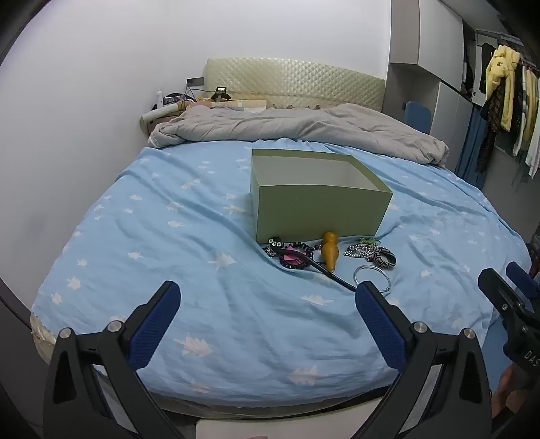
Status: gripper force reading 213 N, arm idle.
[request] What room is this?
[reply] a bedroom
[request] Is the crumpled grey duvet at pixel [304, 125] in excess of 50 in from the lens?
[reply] no
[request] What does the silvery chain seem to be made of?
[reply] It seems to be made of metal.
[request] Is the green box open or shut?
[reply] open
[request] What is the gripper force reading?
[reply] 213 N
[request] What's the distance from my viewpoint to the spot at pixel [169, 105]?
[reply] around 52.6 in
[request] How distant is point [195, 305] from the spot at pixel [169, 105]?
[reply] around 65.6 in
